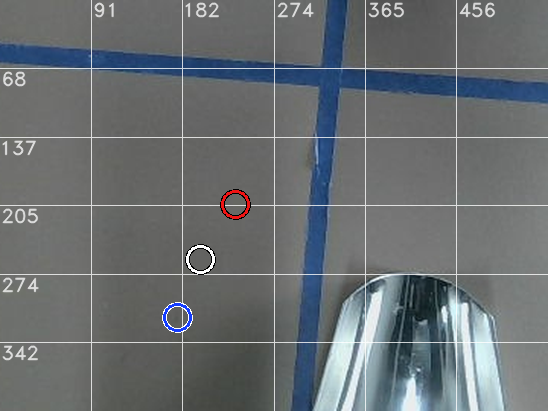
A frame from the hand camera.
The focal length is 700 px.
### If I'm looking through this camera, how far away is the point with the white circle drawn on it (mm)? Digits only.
358

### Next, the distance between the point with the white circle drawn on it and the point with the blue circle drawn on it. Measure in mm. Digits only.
31

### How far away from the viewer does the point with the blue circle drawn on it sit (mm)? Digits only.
360

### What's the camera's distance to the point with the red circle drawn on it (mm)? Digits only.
354

